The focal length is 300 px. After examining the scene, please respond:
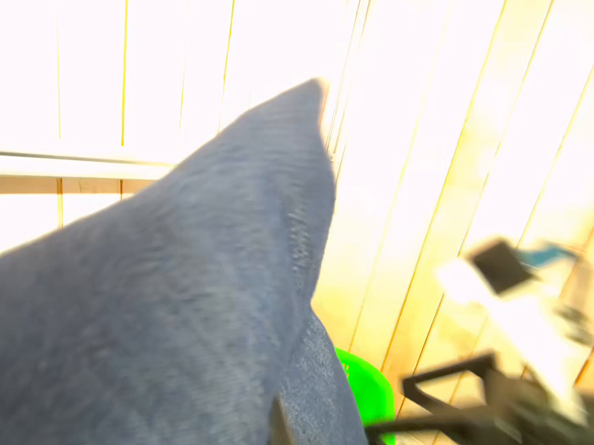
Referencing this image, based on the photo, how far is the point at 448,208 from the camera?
566 mm

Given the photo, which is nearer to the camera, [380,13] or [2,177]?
[2,177]

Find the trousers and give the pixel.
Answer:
(113,328)

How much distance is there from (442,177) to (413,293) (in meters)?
0.205

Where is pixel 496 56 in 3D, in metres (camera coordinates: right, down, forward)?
(0.299, -0.237, 0.520)

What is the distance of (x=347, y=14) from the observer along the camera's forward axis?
1.958 ft

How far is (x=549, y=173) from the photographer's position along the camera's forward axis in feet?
1.620

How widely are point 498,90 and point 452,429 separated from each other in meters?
0.507

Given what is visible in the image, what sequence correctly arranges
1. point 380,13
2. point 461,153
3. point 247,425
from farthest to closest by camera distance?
point 380,13, point 461,153, point 247,425

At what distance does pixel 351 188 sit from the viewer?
662 millimetres

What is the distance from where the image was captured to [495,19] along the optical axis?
519 mm

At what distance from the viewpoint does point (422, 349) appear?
0.603 metres

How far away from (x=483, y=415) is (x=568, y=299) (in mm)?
425

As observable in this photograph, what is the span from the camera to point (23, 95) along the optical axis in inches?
9.89

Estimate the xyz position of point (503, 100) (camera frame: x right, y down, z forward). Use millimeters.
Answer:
(309, -173, 518)

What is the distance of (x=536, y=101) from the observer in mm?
498

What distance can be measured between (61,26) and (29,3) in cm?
2.6

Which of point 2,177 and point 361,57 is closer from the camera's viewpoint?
point 2,177
